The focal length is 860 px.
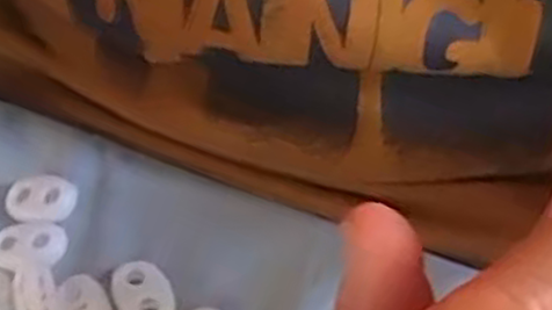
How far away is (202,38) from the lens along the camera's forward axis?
8.52 inches

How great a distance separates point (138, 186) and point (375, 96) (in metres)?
0.08

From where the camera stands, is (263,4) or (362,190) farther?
(362,190)

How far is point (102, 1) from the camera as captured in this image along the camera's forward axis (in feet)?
0.75

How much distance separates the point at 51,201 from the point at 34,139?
0.03 meters

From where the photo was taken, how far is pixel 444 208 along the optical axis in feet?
0.76

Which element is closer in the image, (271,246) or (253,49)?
(253,49)

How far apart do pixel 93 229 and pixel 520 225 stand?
0.395 feet

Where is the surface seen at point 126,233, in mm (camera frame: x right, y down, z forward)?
(-43, 23, 251)

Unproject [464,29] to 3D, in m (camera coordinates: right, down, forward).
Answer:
(0.046, -0.031, 0.209)

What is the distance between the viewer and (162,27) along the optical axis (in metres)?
0.22

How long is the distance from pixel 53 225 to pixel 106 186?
0.071 ft

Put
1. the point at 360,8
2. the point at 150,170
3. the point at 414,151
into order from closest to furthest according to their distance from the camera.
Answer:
the point at 360,8 → the point at 414,151 → the point at 150,170

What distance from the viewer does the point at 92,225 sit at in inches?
9.90

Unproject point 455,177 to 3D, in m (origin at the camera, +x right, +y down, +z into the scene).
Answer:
(0.049, 0.006, 0.233)

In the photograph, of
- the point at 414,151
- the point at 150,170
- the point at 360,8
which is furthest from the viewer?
the point at 150,170

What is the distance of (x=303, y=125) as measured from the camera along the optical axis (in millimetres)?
241

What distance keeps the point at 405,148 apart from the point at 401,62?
0.098 feet

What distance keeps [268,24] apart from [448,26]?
0.04 meters

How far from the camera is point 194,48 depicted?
219 mm

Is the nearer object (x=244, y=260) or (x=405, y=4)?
(x=405, y=4)

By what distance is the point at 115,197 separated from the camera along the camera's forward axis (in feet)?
0.85

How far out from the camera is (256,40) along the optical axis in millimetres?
212
